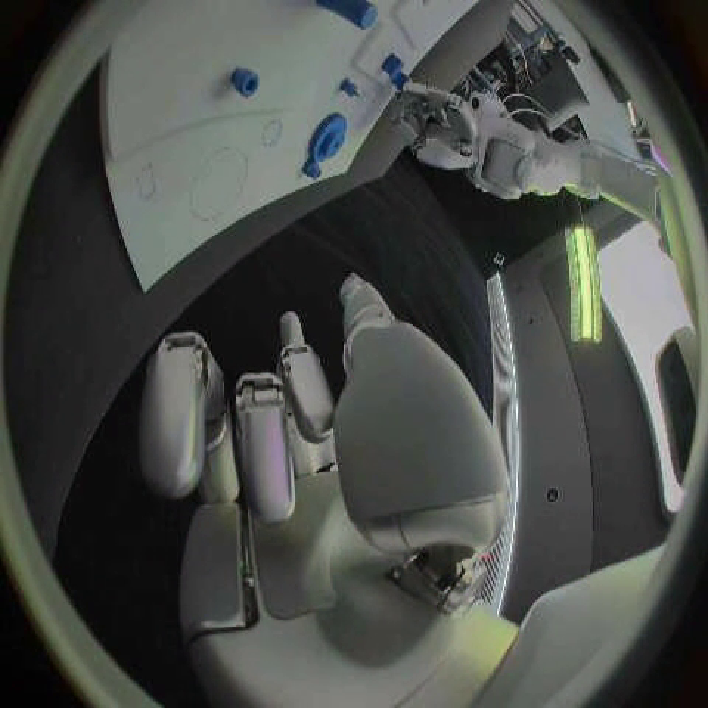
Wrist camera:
[INFO] the point at column 515, row 398 depth value (m): 1.47
[INFO] estimated 3D distance, the point at column 511, row 233 to the point at column 524, row 403 (m): 1.80
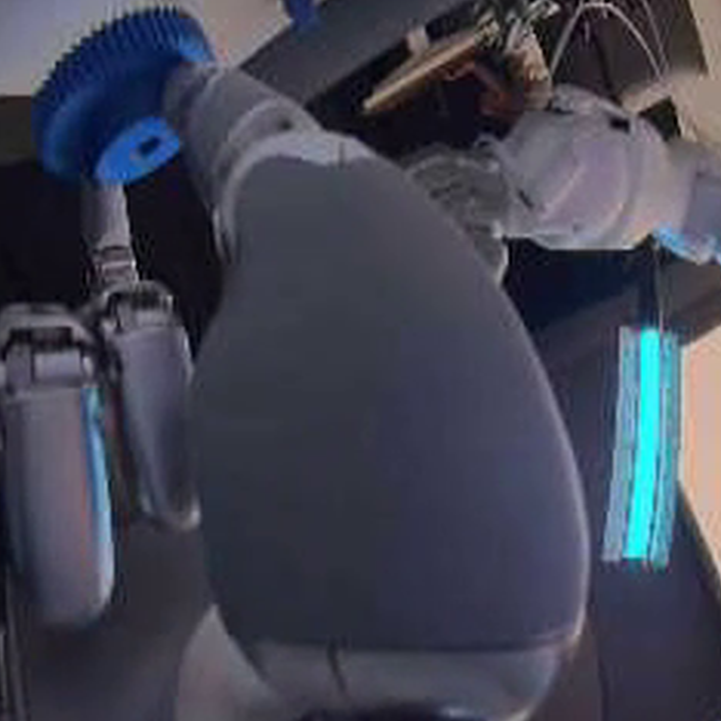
[INFO] the point at column 47, row 35 depth value (m): 0.11
[INFO] estimated 3D distance, the point at column 281, row 7 to the point at column 47, row 35 (m): 0.18
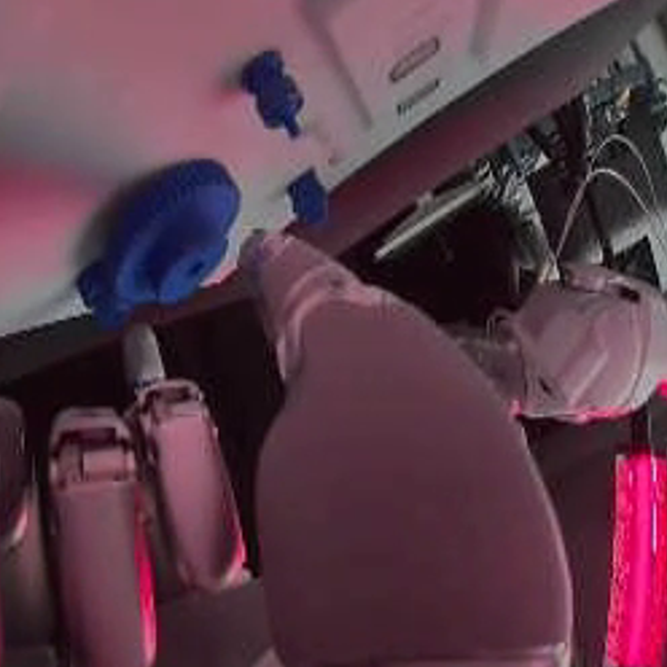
[INFO] the point at column 65, row 224 depth value (m): 0.10
[INFO] estimated 3D distance, the point at column 122, row 79 to the point at column 305, row 157 (m): 0.13
